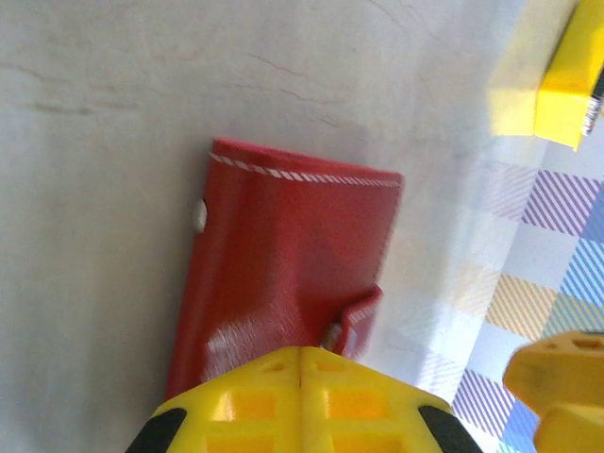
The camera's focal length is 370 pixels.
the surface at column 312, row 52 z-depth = 0.095 meters.
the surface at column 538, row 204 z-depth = 0.586 meters.
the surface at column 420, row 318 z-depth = 0.261 meters.
